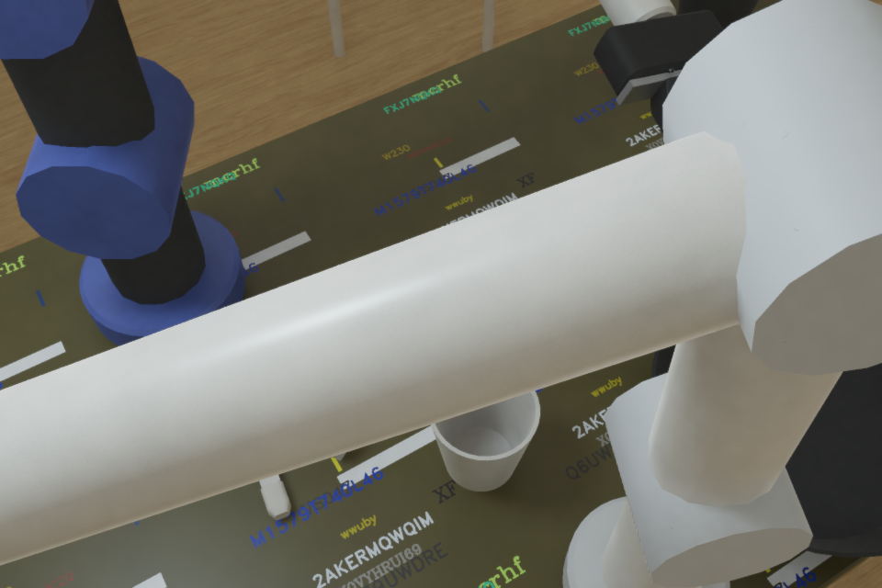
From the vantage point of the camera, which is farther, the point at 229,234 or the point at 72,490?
the point at 229,234

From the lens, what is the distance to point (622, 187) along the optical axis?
284mm

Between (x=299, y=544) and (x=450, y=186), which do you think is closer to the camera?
(x=299, y=544)

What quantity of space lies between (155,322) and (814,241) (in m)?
0.58

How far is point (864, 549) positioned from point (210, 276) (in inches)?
20.76

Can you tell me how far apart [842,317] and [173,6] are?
248.0 cm

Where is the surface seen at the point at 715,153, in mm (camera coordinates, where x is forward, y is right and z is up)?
(278, 83, 42)

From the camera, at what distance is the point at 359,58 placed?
2355 mm

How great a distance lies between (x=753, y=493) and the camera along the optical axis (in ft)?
1.41

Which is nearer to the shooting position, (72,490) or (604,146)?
(72,490)

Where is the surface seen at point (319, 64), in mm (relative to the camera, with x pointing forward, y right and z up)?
(2341, -310, 583)

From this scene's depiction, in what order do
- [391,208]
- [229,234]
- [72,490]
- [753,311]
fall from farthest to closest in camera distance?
[391,208] > [229,234] > [72,490] > [753,311]

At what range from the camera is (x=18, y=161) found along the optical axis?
215.6 cm

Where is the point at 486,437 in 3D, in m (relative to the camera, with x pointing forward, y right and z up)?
(0.706, 0.035, -0.110)

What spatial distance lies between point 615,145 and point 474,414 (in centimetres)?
33.1

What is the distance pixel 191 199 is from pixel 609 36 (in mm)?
410

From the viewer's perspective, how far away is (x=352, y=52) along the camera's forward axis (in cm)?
236.7

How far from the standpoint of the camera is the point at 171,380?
30.8 cm

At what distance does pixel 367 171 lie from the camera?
0.87 m

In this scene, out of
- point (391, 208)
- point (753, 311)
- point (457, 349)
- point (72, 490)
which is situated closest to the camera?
point (753, 311)

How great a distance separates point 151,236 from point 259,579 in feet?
0.83

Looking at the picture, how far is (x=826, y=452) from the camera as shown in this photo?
698 mm

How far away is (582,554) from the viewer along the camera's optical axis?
0.62m
